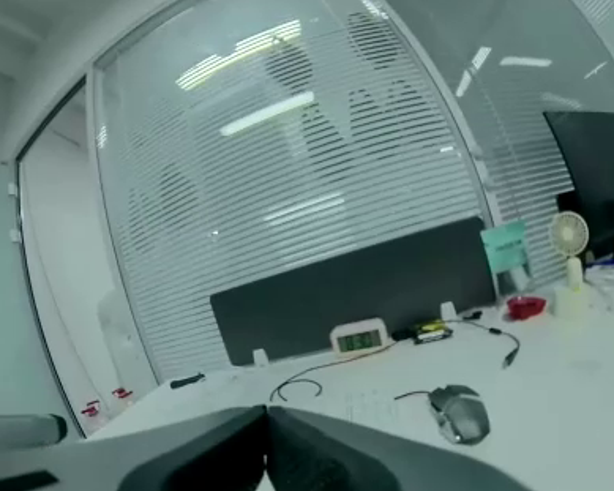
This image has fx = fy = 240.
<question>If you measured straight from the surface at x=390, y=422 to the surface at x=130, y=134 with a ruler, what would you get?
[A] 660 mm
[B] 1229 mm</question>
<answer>[B] 1229 mm</answer>
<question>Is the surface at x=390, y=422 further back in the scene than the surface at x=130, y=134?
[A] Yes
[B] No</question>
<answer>[B] No</answer>
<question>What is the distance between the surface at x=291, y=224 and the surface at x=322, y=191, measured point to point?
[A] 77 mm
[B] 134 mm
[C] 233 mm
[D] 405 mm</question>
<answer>[B] 134 mm</answer>
